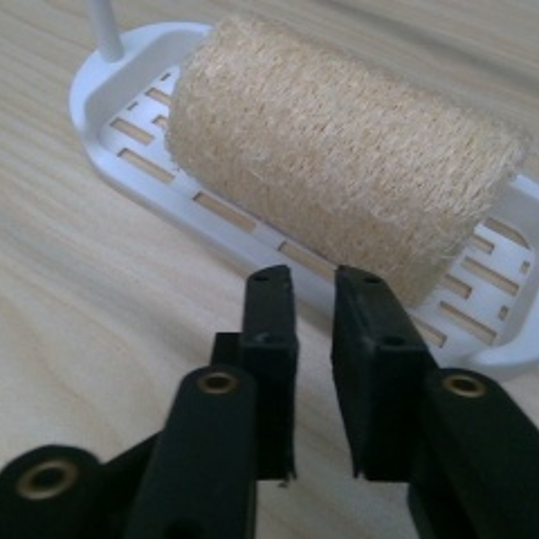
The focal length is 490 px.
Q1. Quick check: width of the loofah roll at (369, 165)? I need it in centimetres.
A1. The physical width of the loofah roll at (369, 165) comes out to 4 centimetres.

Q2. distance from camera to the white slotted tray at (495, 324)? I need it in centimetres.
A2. The distance between the lens and the white slotted tray at (495, 324) is 14 centimetres.

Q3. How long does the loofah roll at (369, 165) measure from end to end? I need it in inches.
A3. In real life, the loofah roll at (369, 165) is about 3 inches long.

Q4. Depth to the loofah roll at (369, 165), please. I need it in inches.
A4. In this image, the depth of the loofah roll at (369, 165) is roughly 4 inches.

